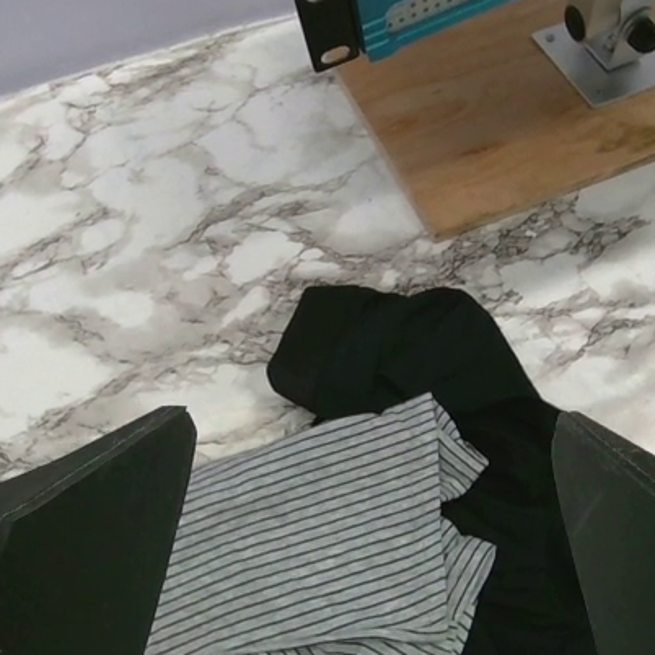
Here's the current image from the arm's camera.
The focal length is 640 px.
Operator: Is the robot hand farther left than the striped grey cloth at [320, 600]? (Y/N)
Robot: N
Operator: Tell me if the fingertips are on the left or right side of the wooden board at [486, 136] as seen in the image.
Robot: left
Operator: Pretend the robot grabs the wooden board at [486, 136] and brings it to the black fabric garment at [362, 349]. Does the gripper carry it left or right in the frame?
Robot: left
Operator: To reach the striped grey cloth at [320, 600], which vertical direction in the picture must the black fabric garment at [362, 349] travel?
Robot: down
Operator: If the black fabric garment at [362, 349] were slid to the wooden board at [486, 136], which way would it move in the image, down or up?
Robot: up
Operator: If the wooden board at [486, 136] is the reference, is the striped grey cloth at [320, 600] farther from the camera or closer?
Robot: closer
